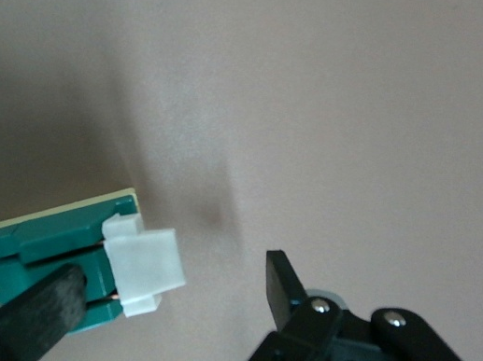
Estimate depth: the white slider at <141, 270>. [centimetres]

14.0 centimetres

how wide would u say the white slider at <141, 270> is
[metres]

0.026 metres

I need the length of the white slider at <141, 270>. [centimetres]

3.9 centimetres

